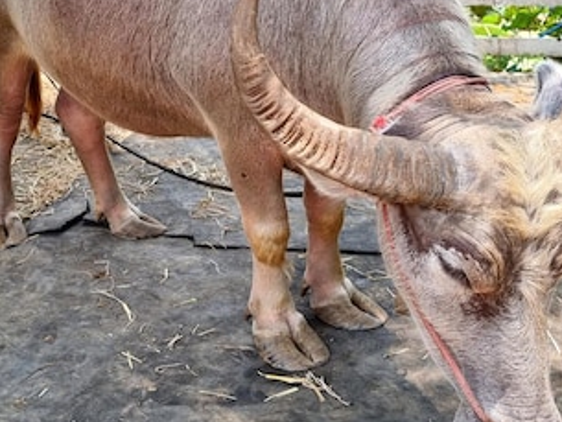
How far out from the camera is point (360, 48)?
2.47 meters

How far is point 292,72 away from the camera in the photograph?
8.98ft

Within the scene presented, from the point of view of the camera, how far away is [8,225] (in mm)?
4197

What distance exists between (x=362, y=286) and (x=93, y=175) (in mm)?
1643

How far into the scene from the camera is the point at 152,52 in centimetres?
308

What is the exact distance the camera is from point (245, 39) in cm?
184

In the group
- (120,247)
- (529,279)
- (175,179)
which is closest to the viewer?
(529,279)

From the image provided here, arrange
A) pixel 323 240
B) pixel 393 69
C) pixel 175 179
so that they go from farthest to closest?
pixel 175 179 > pixel 323 240 > pixel 393 69

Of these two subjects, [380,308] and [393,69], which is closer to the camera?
[393,69]

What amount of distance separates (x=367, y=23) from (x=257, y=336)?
4.37 ft

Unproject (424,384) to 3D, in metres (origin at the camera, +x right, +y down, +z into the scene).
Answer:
(0.53, 0.64, 2.92)

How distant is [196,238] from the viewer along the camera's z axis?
4.14 m

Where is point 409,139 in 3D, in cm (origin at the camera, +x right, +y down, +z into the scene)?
(36, -20, 213)

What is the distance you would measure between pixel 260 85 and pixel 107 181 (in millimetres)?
2568

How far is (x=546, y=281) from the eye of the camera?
1.99 m

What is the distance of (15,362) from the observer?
308 cm

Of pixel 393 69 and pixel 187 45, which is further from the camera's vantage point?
pixel 187 45

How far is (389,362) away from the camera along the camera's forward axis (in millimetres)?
3060

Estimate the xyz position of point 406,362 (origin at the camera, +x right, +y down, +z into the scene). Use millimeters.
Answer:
(486, 583, 3055)

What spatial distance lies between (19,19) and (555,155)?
9.11 feet

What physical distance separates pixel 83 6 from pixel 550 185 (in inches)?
85.6

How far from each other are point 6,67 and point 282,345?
228cm

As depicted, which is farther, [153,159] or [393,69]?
[153,159]
